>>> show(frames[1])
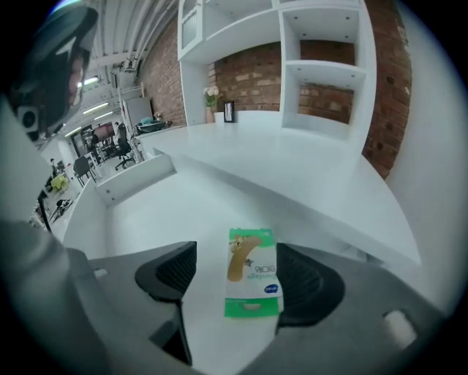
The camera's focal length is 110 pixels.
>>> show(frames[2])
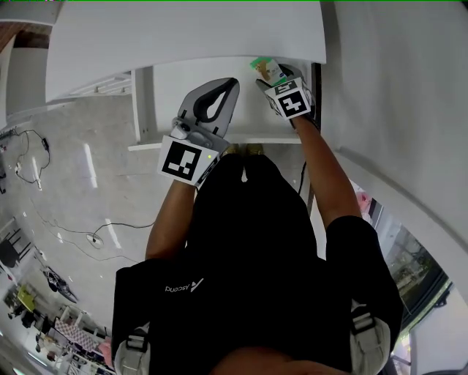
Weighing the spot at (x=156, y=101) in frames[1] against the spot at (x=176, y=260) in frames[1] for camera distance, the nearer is the spot at (x=176, y=260) in frames[1].
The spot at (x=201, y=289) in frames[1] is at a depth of 113 mm.
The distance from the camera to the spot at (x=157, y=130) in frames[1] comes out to 1188 mm.
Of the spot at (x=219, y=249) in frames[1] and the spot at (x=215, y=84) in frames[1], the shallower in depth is the spot at (x=219, y=249) in frames[1].
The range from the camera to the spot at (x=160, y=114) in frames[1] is 1771 mm.
